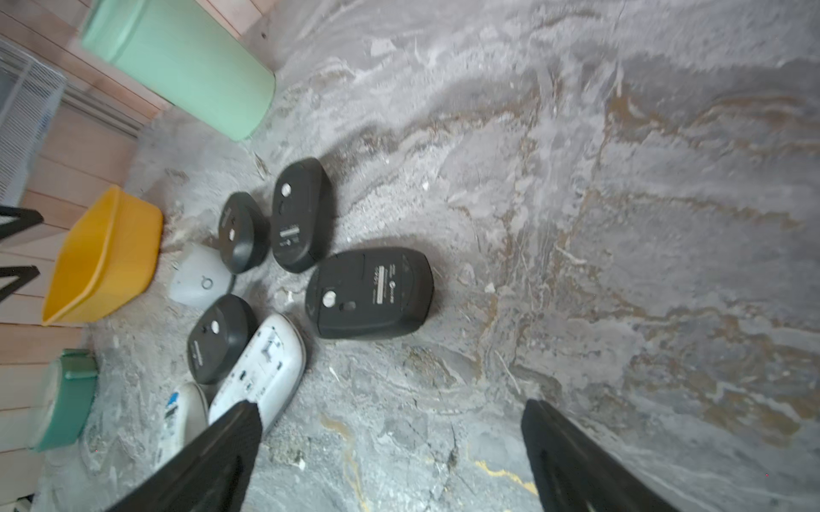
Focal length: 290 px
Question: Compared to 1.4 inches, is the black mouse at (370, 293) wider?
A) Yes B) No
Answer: A)

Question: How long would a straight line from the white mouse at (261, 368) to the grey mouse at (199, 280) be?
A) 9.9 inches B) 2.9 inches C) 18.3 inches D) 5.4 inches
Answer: D)

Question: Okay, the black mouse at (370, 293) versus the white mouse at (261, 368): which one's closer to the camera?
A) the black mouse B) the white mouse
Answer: A)

